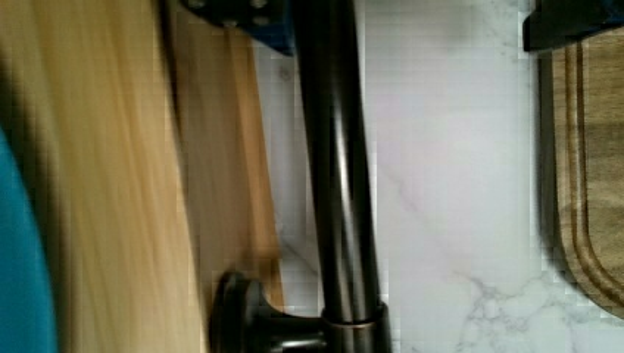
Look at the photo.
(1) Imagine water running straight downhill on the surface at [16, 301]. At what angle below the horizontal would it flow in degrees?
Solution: 21
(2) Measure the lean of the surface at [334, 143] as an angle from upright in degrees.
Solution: 87
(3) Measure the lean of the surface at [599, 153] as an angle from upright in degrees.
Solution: 89
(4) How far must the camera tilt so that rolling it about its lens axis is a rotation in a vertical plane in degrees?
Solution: 80
